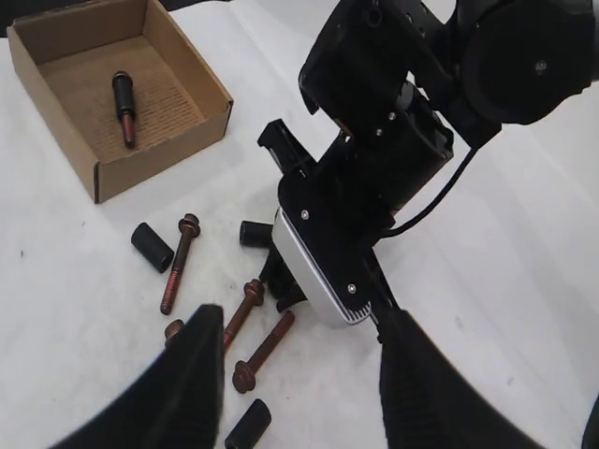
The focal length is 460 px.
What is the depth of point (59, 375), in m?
0.286
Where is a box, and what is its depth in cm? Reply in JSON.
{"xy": [56, 103], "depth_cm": 33.3}
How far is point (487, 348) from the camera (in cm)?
38.0
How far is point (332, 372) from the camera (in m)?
0.331
